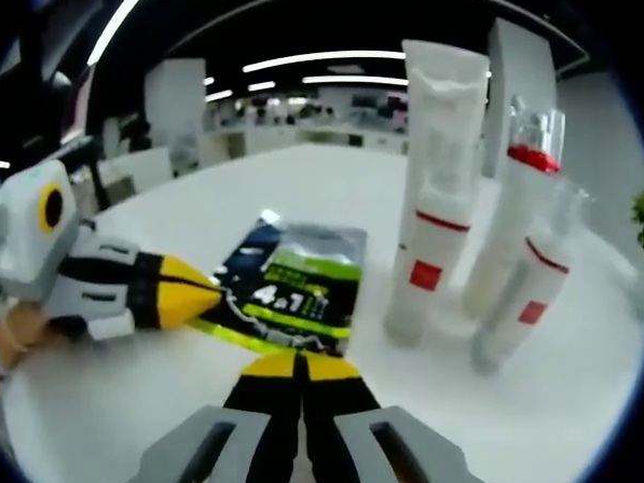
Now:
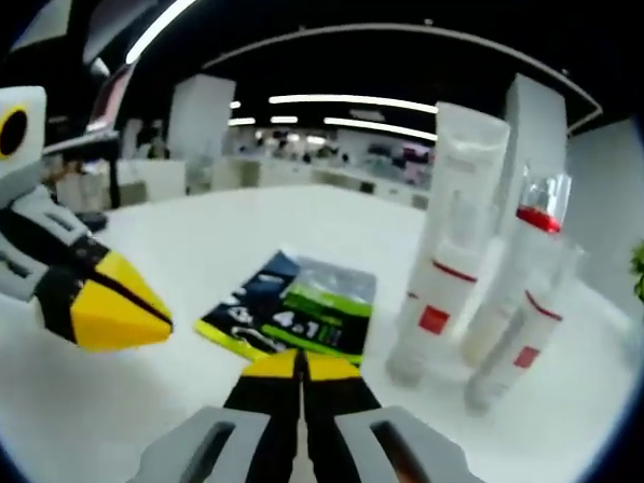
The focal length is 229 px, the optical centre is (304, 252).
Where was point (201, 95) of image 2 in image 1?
[172, 79]
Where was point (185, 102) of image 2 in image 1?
[157, 90]
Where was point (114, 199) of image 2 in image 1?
[102, 201]
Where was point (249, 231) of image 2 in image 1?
[234, 203]
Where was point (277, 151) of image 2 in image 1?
[259, 118]
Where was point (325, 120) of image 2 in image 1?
[303, 80]
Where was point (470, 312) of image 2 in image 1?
[471, 259]
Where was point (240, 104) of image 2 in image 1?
[213, 79]
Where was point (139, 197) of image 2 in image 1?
[127, 192]
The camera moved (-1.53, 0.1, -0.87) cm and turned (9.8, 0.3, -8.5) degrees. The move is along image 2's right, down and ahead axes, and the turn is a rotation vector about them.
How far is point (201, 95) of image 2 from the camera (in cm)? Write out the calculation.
Same point in image 1: (172, 79)
Lens distortion: too large to triangulate
Depth by eye ~ 326.4 cm
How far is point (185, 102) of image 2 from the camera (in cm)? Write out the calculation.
Same point in image 1: (157, 90)
Lens distortion: too large to triangulate
Depth by eye ~ 321.8 cm
